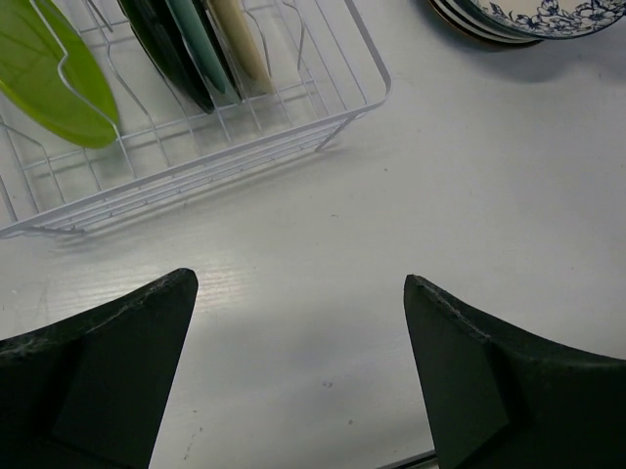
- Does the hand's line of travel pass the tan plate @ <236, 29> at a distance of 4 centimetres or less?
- No.
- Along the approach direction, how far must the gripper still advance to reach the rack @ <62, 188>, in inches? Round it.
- 6 inches.
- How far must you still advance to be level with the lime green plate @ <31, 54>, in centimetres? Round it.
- 18 centimetres.
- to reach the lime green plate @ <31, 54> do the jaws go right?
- No.
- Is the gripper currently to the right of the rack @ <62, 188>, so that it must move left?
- Yes.
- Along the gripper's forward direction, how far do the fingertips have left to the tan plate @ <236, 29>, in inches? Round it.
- 8 inches.
